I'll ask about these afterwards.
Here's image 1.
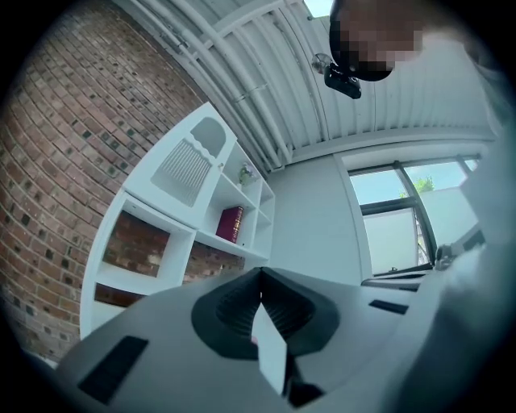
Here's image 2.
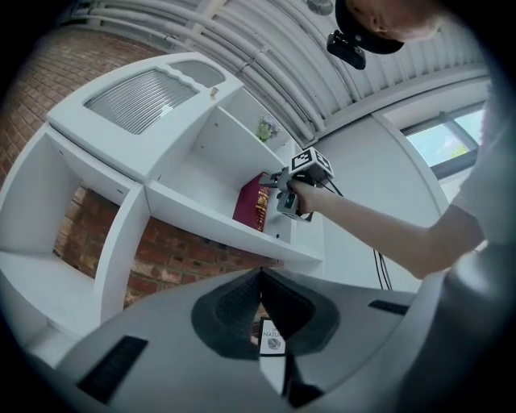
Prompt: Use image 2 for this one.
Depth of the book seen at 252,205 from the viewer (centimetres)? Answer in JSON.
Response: {"estimate_cm": 43.2}

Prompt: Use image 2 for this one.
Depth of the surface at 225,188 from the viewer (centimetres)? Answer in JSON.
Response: {"estimate_cm": 53.6}

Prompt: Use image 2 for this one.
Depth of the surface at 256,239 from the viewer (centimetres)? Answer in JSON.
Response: {"estimate_cm": 30.5}

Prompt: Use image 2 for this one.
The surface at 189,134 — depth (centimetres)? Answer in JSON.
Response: {"estimate_cm": 25.4}

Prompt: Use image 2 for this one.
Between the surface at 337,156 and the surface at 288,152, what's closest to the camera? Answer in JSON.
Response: {"estimate": "surface at 288,152"}

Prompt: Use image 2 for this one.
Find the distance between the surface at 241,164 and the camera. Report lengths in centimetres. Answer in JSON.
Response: {"estimate_cm": 49.4}

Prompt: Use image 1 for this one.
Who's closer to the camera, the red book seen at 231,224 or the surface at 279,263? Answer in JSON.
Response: {"estimate": "red book seen at 231,224"}

